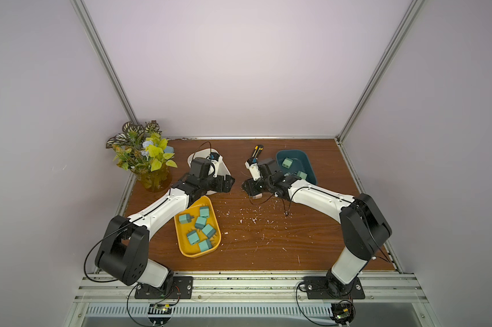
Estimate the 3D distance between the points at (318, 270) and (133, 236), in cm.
69.7
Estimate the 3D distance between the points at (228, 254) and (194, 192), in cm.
35.0
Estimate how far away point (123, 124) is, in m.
0.913
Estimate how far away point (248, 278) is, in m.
0.782
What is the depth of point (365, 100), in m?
1.021
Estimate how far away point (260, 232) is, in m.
0.881
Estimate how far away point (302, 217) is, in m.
0.921
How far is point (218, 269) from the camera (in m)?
0.798
